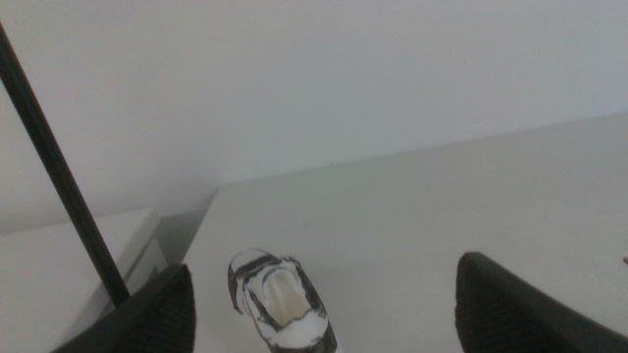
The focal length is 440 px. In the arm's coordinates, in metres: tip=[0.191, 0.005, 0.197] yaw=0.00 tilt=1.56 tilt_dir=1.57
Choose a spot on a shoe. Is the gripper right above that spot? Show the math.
Shoe: pixel (280, 309)
Going straight down, the gripper lands: below the image
Gap right in the image ~ -0.050 m
Gap up in the image ~ 0.145 m
Image right, in the arm's axes = (cos(yaw), sin(yaw)) = (cos(0.00), sin(0.00)) = (1.000, 0.000)
Image up, in the arm's axes = (-sin(yaw), cos(yaw)) = (0.000, 1.000)
Move = gap right * image right + gap up * image up = -0.050 * (1.000, 0.000) + 0.145 * (0.000, 1.000) = (-0.050, 0.145) m
New position = tip + move = (0.191, 0.005) + (-0.050, 0.145) = (0.141, 0.150) m
Length of the move = sqrt((-0.050)**2 + 0.145**2) = 0.153 m
Lined up (within 0.02 m)? 0.153 >= 0.02, so no
